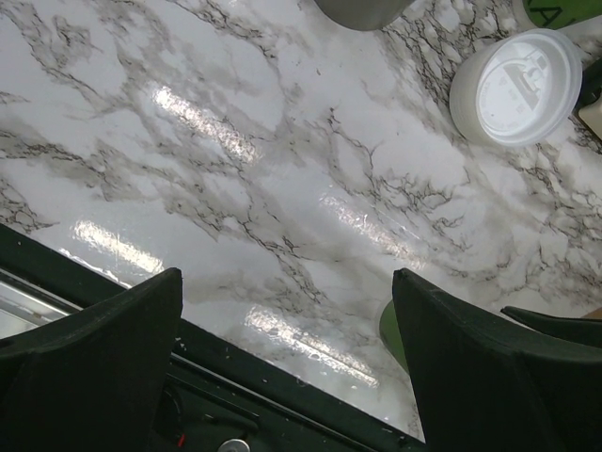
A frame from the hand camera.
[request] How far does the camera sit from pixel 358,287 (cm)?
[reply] It's roughly 34.9 cm from the lens.
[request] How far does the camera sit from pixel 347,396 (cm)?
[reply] It's roughly 35.9 cm from the lens.
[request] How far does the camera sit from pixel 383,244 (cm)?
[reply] It's roughly 35.0 cm from the lens.
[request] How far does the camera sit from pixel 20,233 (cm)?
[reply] It's roughly 27.3 cm from the lens.
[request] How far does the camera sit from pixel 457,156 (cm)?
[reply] It's roughly 36.0 cm from the lens.
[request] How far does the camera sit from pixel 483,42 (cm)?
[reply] It's roughly 35.3 cm from the lens.
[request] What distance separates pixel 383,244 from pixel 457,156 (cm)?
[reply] Somewhere around 11.4 cm.
